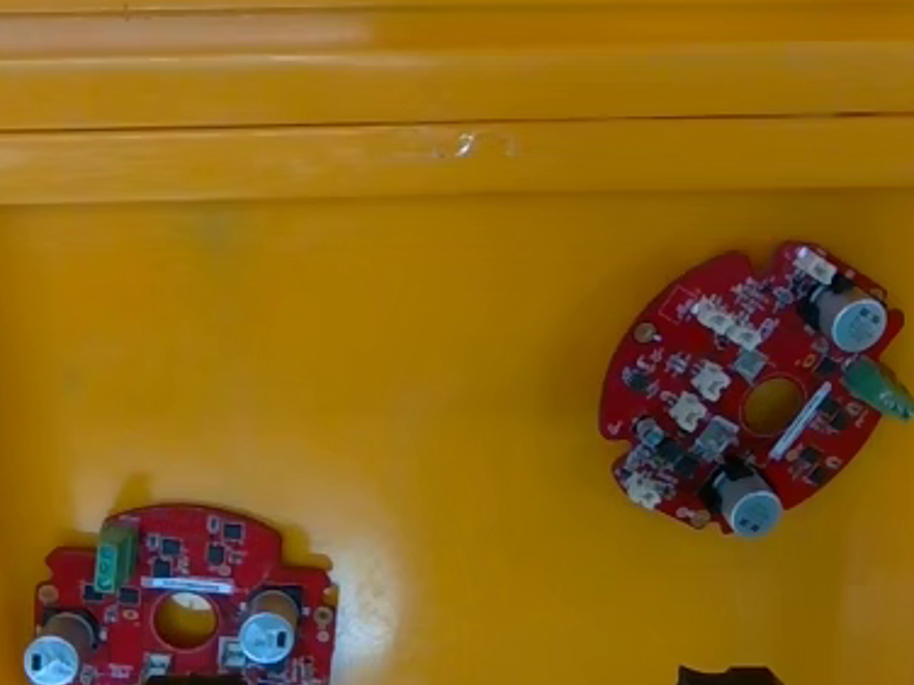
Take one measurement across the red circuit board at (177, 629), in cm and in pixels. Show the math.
Physical span: about 9.0 cm
Edge pixels: (38, 623), (335, 637)
Span in pixels = sqrt((335 - 38)^2 + (637 - 623)^2) = 297 px
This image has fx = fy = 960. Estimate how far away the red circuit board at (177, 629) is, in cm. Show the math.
Depth = focal length * physical span / span in pixels = 960 * 9.0 / 297 = 29.1 cm
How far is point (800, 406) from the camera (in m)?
0.283
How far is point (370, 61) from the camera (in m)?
0.192
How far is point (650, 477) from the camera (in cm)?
27.9
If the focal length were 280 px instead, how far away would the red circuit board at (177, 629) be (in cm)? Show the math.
Depth = focal length * physical span / span in pixels = 280 * 9.0 / 297 = 8.5 cm
